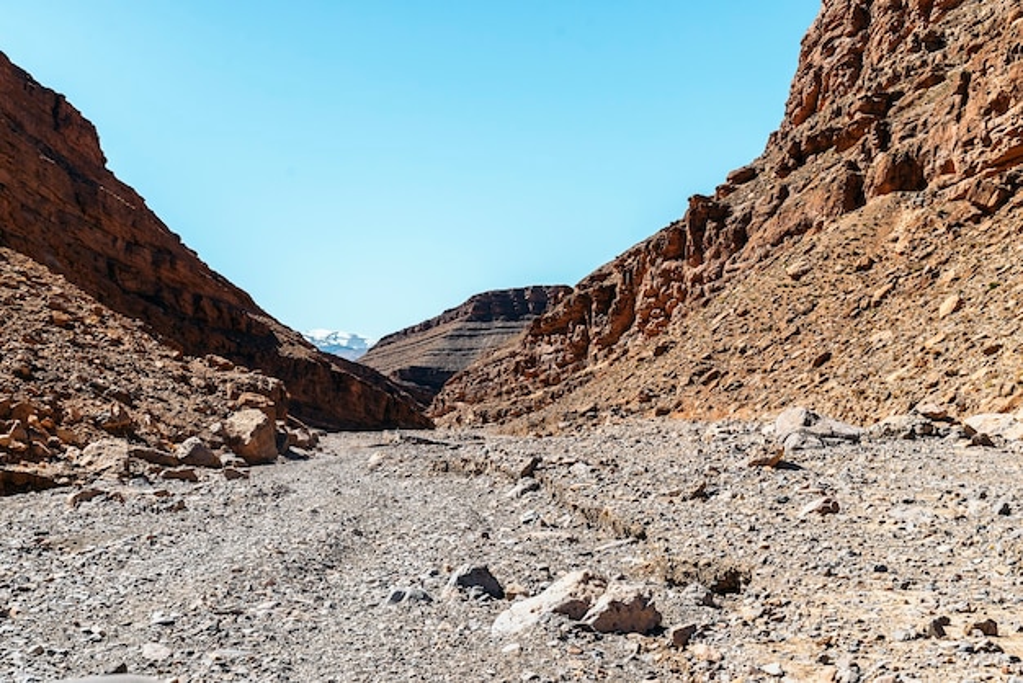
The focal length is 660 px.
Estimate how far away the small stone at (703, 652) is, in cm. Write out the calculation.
Opposite edges: (689, 650), (721, 654)
Actual span ≈ 33.9 cm
Span in the image = √((721 − 689)² + (654 − 650)²) = 32 px
Distance = focal length × actual span ÷ span in the image = 660 × 33.9 ÷ 32 = 699.2 cm
